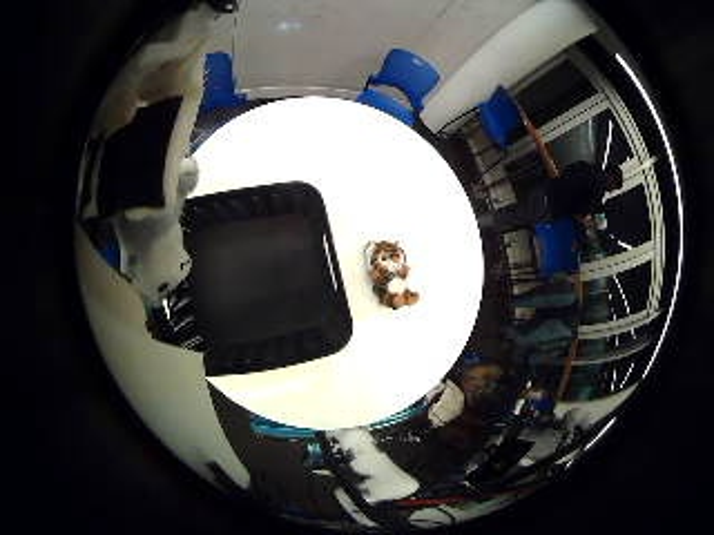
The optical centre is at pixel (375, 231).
### The surface at (317, 81) from the surface at (396, 92), distance (m)?
0.91 m.

### The surface at (436, 317) from the surface at (342, 170), distance (m)?
0.53 m.

### The surface at (480, 346) from the surface at (483, 192), distance (m)?
2.10 m.

### Along the viewing direction, how far away is the surface at (442, 324) (m)?
0.47 m.

### The surface at (436, 317) is how far from the camera (m)?
0.47 m.

### I'm trying to figure out if the surface at (396, 92) or the surface at (317, 81) is closer to the camera. Which?
The surface at (317, 81).

### Depth estimate for the surface at (342, 170), please. Use m.
0.47 m.

